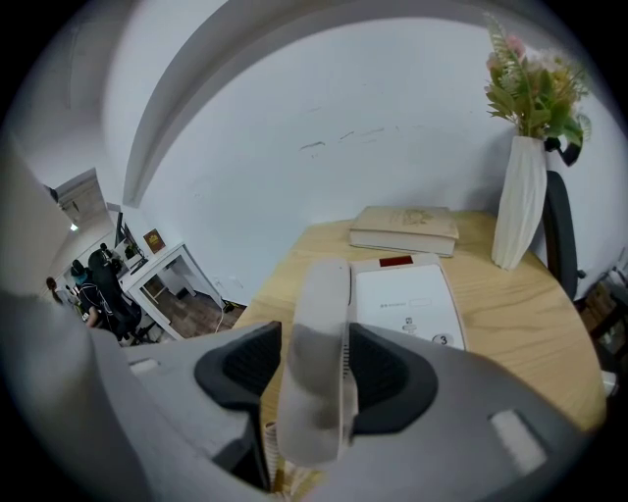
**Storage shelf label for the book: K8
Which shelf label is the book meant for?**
K8

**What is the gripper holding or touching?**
A whitish, elongated object.

**which is nearer, the spot at pixel <297, 209> or the spot at pixel <361, 115>**
the spot at pixel <361, 115>

**How far does the camera sit from the spot @ <405, 228>?**
approximately 26 centimetres

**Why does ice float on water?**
Ice is less dense than liquid water, so it floats.

**Estimate the real-world distance between the spot at pixel <361, 115> and the spot @ <405, 228>.**
approximately 33 centimetres

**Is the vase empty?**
No, it holds flowers.

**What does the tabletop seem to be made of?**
Light-coloured wood.

